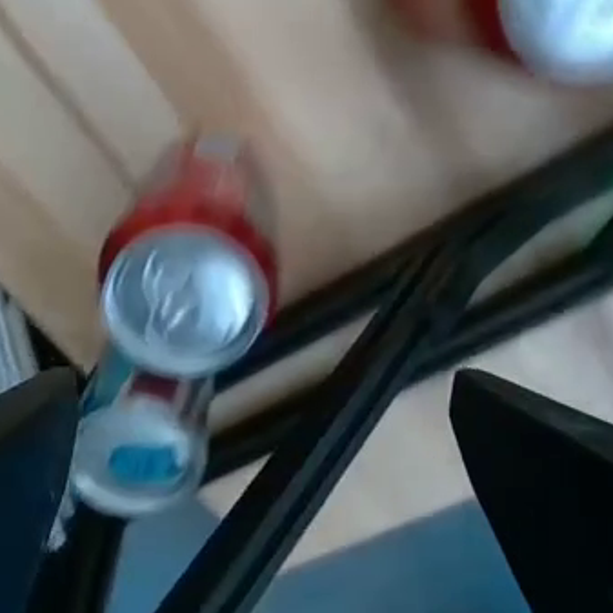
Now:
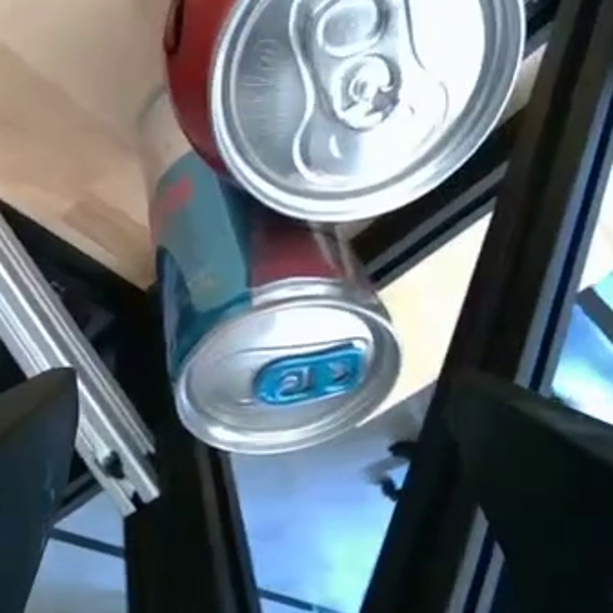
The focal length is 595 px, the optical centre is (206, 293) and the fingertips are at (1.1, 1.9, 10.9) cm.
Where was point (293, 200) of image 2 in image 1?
[140, 353]
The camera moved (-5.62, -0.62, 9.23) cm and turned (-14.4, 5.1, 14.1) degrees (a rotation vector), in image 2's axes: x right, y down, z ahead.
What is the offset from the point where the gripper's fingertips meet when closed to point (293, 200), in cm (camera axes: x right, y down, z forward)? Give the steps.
Same point in image 1: (140, 353)
Lens distortion: small
Without the rotation = (140, 353) rotated by (14.4, -5.1, -14.1) degrees = (84, 225)
Shift in x = 84 - 293 = -209 px
Pixels from centre = 84 - 206 = -122 px
Depth = (focal length × move right - pixels from centre × move ahead) / shift = (595 × (-5.62) - (-122) × 9.23) / (-209) = (-3343.9 - (-1126.06)) / (-209) = -2217.84 / (-209) = 10.6 cm
Right of the camera = (x - centre x) × depth / focal length = (293 - 206) × 10.6 / 595 = 1.5 cm
Down from the camera = (y - centre y) × depth / focal length = (200 - 293) × 10.6 / 595 = -1.7 cm
From the fingertips = (right, down, depth) - fingertips = (1.5, -1.7, 10.6) - (1.1, 1.9, 10.9) = (0.4, -3.6, -0.3) cm
Between the fingers? no
